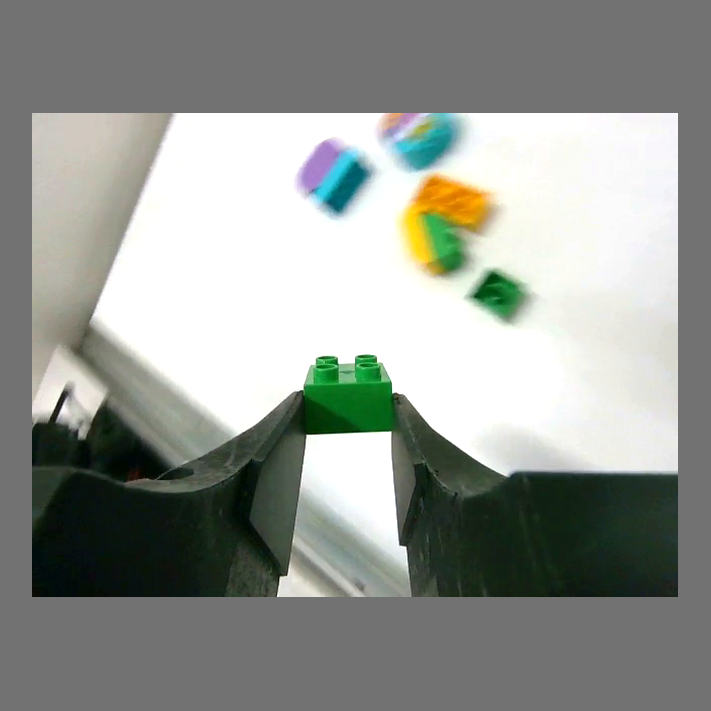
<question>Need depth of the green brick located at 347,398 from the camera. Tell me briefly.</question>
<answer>Roughly 14.4cm.</answer>
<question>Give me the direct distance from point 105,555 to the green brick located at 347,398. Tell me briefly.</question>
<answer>About 10.6cm.</answer>
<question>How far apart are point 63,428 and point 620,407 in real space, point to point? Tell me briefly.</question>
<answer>I'd say 55.0cm.</answer>
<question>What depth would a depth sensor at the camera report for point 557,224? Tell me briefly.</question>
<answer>It's roughly 32.3cm from the lens.</answer>
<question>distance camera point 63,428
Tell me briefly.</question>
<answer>The camera is 44.3cm from point 63,428.</answer>
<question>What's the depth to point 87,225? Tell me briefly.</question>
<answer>65.0cm or so.</answer>
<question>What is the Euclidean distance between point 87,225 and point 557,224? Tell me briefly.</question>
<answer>Roughly 70.8cm.</answer>
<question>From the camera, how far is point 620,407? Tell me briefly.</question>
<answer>Roughly 28.1cm from the viewpoint.</answer>
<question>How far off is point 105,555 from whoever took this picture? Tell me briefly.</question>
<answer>4.0cm from the camera.</answer>
